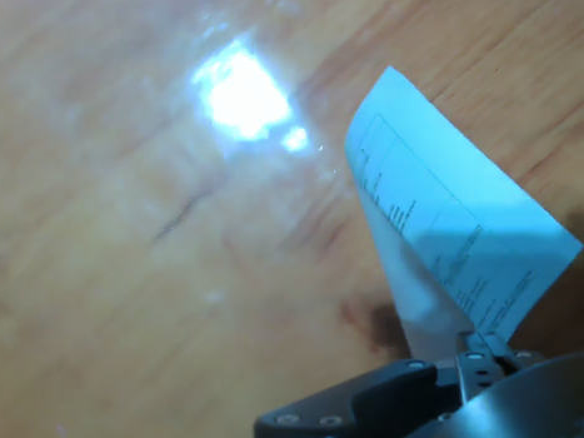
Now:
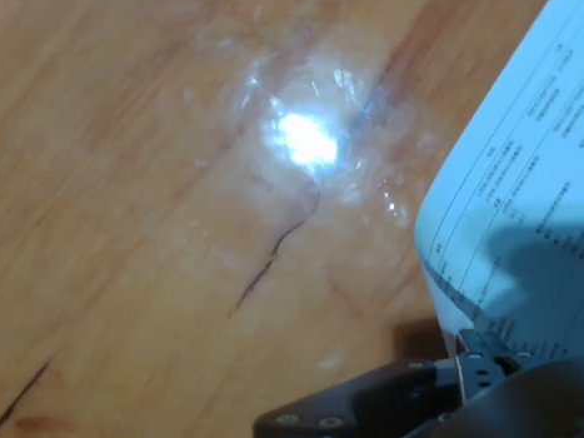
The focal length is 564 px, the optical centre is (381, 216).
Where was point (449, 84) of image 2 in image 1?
[334, 120]
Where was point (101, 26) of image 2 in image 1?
[89, 21]
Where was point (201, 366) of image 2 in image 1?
[117, 280]
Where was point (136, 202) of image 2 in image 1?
[90, 153]
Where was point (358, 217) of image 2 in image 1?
[252, 197]
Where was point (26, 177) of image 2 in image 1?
[8, 118]
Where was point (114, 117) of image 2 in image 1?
[85, 88]
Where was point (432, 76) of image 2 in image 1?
[323, 112]
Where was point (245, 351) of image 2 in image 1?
[152, 275]
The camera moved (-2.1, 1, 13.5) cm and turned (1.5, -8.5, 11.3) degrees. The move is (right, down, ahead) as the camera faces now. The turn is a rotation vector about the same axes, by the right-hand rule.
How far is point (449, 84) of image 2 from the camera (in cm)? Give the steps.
Same point in image 1: (334, 120)
Lens distortion: small
Corrected for the turn = (334, 120) rotated by (-1.5, 8.5, -11.3) degrees = (401, 138)
Disparity in y = 138 - 84 = 54 px
Pixels from centre = 138 - 216 = -78 px
Depth = (focal length × move down - pixels from centre × move ahead) / disparity = (564 × 1 - (-78) × 13.5) / 54 = (564 - (-1053)) / 54 = 1617 / 54 = 29.9 cm
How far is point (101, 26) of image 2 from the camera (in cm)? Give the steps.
Same point in image 1: (89, 21)
Lens distortion: small
Corrected for the turn = (89, 21) rotated by (-1.5, 8.5, -11.3) degrees = (161, 98)
Disparity in y = 98 - 26 = 72 px
Pixels from centre = 98 - 216 = -118 px
Depth = (focal length × move down - pixels from centre × move ahead) / disparity = (564 × 1 - (-118) × 13.5) / 72 = (564 - (-1593)) / 72 = 2157 / 72 = 30.0 cm
